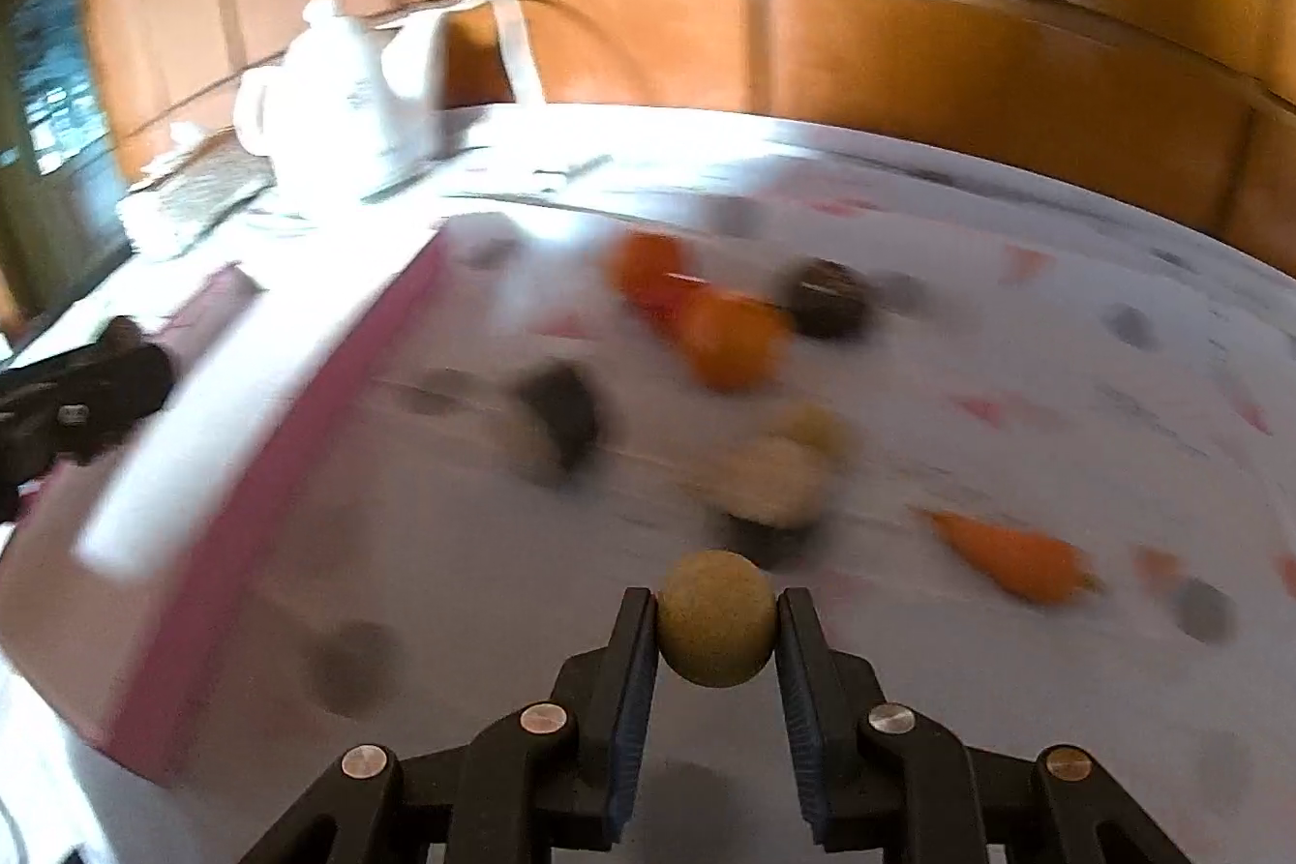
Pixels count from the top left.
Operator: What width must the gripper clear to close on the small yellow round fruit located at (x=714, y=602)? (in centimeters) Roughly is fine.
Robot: approximately 2 centimeters
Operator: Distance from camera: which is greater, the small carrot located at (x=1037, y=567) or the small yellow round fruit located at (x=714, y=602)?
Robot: the small carrot
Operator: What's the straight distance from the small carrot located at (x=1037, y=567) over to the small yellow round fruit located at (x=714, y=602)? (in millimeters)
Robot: approximately 109 millimeters
